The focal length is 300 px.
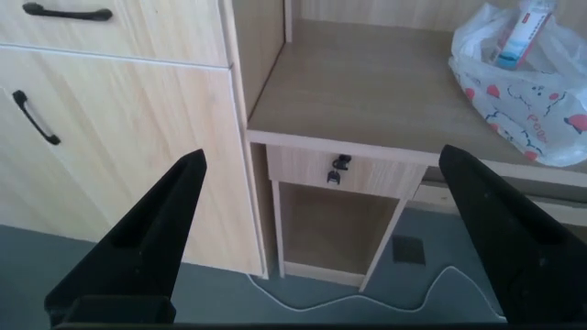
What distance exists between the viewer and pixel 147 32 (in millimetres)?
394

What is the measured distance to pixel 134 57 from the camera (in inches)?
16.72

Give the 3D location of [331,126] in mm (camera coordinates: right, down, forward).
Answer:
(63, -76, 499)

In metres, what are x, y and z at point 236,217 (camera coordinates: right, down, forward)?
(-0.133, 0.103, 0.695)

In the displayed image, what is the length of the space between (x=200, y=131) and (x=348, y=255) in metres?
0.63

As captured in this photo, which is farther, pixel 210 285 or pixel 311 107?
pixel 210 285

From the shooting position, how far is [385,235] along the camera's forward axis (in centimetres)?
70.3

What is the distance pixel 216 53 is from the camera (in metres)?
0.40

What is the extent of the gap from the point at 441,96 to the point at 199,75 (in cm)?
43.3

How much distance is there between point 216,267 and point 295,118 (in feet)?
2.01

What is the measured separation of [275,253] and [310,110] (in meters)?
0.60

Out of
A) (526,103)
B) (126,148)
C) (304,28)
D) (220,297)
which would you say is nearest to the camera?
(526,103)

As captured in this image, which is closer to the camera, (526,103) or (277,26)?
(526,103)

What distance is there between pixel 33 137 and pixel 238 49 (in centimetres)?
50.1

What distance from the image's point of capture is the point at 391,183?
55.2 cm

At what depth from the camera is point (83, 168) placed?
0.65 metres

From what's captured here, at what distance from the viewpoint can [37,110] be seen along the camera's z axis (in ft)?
1.77

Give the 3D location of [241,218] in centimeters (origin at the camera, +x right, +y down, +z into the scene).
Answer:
(-11.9, 10.5, 69.1)

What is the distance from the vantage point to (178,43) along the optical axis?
39.7cm

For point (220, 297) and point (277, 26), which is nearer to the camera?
point (277, 26)

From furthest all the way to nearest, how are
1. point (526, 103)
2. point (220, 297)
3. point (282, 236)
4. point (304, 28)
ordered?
point (220, 297) > point (282, 236) > point (304, 28) > point (526, 103)

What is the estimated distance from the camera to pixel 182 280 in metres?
0.99

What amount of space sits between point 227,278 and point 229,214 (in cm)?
39.8
